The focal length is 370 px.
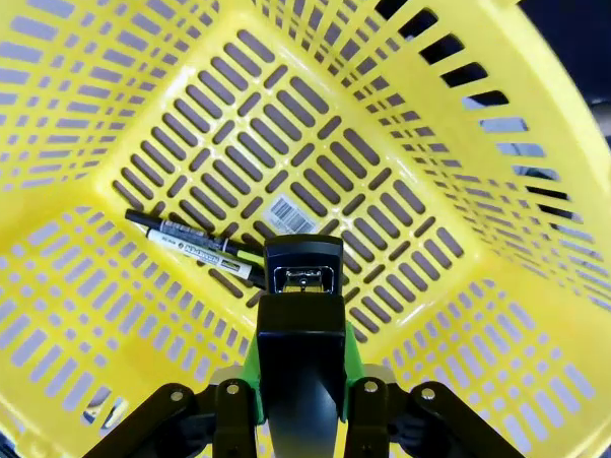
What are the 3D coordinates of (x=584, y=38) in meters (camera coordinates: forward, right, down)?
(0.199, 0.217, -0.149)

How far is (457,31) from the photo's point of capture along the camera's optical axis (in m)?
0.10

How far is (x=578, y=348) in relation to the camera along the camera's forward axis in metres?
0.17

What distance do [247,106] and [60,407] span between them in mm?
227

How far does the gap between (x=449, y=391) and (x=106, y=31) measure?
212 mm

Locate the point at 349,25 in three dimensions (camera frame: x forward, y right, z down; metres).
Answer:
(0.149, 0.020, -0.092)

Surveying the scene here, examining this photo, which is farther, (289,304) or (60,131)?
(60,131)

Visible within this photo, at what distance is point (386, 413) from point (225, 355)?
19.6 centimetres

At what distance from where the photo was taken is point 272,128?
0.26 m

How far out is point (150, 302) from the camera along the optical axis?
0.24 meters

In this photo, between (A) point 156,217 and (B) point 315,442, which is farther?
(A) point 156,217

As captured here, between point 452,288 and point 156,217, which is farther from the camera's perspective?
point 452,288

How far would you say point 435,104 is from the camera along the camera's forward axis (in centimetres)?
15.2

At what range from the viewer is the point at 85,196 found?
25.2 centimetres

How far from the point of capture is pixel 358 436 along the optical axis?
0.08 m

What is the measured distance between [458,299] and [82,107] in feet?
0.99

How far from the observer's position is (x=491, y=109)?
118mm
